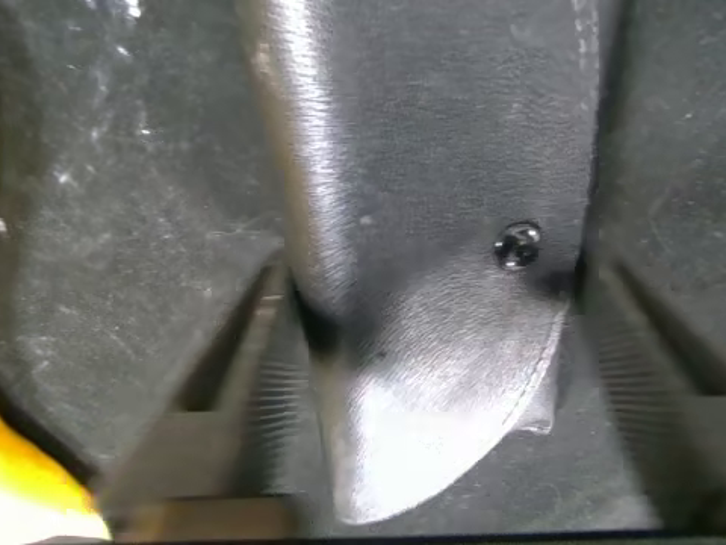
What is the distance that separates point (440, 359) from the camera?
10.5 centimetres

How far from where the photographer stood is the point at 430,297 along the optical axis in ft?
0.32

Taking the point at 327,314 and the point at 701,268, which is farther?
the point at 701,268

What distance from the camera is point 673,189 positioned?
0.11m

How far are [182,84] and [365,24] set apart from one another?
6.0 centimetres

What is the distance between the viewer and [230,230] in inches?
5.29

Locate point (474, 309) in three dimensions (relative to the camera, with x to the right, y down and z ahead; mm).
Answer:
(23, 8, 100)

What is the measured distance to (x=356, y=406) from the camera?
112 mm

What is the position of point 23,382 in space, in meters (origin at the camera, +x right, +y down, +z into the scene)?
(-0.118, 0.038, 0.177)

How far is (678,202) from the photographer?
0.377 ft

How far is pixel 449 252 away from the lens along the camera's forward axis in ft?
0.31

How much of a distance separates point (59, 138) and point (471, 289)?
0.11 metres

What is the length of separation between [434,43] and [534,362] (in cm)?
7.3

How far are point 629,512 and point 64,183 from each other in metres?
0.22

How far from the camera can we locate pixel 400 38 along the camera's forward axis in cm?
7.4

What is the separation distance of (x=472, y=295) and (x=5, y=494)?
18.1 cm

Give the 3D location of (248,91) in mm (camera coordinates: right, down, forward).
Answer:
(-26, -42, 114)

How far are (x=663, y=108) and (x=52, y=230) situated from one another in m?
0.16

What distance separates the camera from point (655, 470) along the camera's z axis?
0.08 meters

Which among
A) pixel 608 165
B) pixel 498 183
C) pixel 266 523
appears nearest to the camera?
pixel 266 523

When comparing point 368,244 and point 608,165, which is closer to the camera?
point 368,244

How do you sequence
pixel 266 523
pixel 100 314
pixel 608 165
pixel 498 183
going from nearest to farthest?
pixel 266 523 < pixel 498 183 < pixel 608 165 < pixel 100 314

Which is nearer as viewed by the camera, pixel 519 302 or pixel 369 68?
pixel 369 68
